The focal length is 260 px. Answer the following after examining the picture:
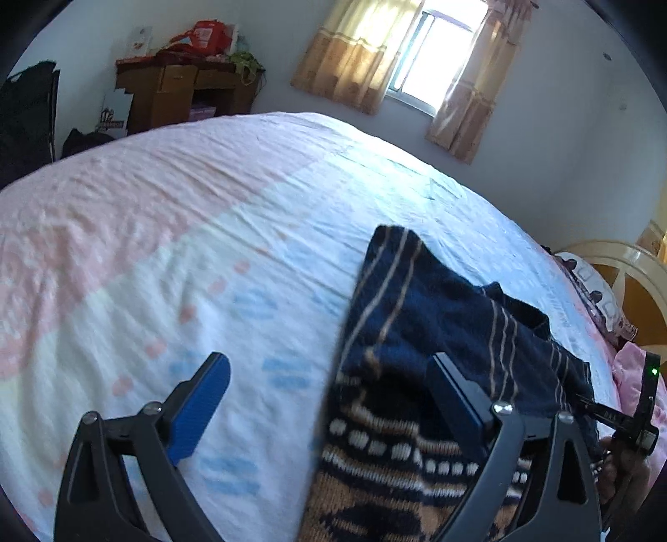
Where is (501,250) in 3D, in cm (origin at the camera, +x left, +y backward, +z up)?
(-42.2, -50.9, 8.0)

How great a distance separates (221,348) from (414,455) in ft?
0.410

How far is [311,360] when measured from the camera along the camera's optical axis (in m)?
0.156

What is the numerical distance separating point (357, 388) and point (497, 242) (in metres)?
0.619

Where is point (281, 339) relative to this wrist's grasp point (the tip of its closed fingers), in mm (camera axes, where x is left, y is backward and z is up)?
(29, -29, -1)

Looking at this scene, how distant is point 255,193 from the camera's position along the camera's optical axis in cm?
27.6

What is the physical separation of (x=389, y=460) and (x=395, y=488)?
0.054ft

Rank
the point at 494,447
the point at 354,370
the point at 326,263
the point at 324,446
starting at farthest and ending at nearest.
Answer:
the point at 326,263, the point at 354,370, the point at 324,446, the point at 494,447

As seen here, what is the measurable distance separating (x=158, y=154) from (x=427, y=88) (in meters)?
2.062

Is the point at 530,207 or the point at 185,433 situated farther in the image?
the point at 530,207

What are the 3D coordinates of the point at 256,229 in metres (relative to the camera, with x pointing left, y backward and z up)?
(0.066, -0.232, 0.051)

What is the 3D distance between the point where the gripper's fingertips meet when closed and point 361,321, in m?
0.050

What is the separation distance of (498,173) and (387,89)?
1.094 metres

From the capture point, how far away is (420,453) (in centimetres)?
12.0

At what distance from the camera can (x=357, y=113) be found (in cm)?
164.9

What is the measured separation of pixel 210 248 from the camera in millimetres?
191

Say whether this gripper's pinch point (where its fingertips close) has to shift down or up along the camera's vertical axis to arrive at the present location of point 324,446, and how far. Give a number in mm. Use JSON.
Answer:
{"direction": "down", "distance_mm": 48}

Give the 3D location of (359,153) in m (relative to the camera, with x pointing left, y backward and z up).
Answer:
(-0.089, -0.610, 0.344)

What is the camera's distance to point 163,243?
0.173 metres

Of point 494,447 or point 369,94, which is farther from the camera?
point 369,94

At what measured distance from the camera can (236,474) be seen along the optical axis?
91 millimetres

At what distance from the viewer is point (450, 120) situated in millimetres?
1411

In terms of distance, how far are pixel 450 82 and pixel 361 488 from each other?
2.251 m

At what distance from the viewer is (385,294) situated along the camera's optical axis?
19.8 centimetres

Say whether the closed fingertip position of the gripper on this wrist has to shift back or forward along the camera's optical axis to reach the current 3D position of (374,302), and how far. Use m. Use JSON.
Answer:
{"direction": "forward", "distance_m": 0.060}

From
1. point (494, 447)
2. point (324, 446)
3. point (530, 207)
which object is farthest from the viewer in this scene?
point (530, 207)

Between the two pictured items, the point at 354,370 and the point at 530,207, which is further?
the point at 530,207
